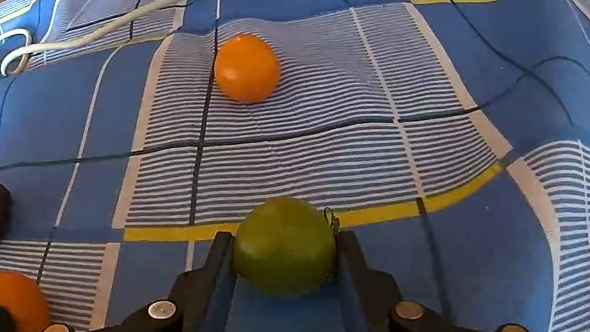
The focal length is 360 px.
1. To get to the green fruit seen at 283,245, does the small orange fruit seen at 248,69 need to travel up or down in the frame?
down
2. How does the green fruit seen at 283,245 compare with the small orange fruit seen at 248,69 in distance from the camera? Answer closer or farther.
closer
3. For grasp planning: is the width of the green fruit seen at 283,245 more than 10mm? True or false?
true
